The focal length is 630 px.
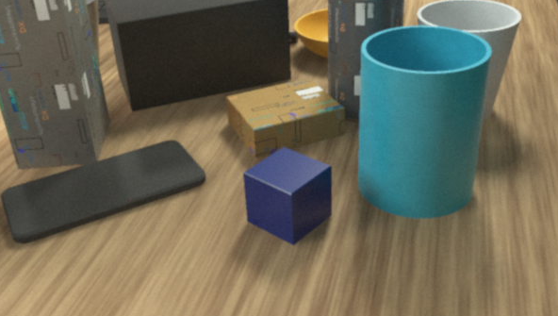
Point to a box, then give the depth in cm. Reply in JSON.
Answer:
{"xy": [199, 39], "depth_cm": 61.3}

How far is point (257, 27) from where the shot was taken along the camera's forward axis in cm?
62.9

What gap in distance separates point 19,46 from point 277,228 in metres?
0.247

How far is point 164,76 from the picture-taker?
61.9 cm

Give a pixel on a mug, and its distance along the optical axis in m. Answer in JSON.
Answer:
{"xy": [420, 119], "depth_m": 0.420}

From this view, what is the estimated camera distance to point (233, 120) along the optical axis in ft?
1.895

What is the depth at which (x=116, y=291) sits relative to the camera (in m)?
0.408

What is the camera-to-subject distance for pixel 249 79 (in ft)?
2.146

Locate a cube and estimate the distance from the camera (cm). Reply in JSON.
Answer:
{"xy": [288, 194], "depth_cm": 41.9}

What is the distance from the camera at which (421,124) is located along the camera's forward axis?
16.60 inches

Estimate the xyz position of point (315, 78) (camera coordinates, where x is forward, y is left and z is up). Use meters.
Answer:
(0.671, -0.038, 0.084)

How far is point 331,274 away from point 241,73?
0.292 meters

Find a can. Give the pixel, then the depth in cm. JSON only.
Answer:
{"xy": [352, 24], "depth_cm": 53.4}

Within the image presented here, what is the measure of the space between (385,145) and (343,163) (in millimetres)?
89

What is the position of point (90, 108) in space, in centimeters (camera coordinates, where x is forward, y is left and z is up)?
(53.4, 16.1, 4.2)

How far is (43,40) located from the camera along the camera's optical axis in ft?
1.580

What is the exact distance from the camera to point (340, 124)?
55.9cm
